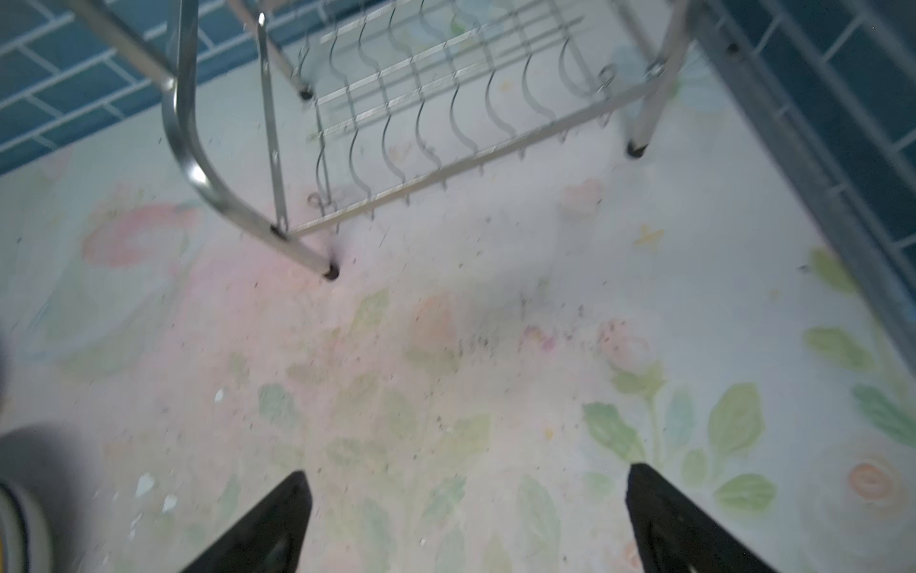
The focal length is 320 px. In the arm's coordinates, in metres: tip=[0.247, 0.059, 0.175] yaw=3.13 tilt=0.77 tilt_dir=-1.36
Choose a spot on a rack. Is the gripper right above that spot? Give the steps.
Rack: pixel (396, 124)
Spot straight below the gripper: (509, 427)
Offset right in the picture ≈ -0.114 m
Offset up in the picture ≈ 0.295 m
Picture right, in the arm's axes = (cos(yaw), sin(yaw)) = (cos(3.13), sin(3.13)) = (-1.000, 0.012)
Picture up, in the arm's axes = (-sin(yaw), cos(yaw)) = (-0.012, -1.000)
Move = offset right × picture right + offset up × picture up = -0.114 × (-1.000, 0.012) + 0.295 × (-0.012, -1.000) = (0.110, -0.296) m
New position = tip + move = (0.247, 0.059) + (0.110, -0.296) = (0.357, -0.237) m
Length of the move = √(0.110² + (-0.296)²) = 0.316 m
Lined up (within 0.02 m)? 0.316 ≥ 0.02, so no
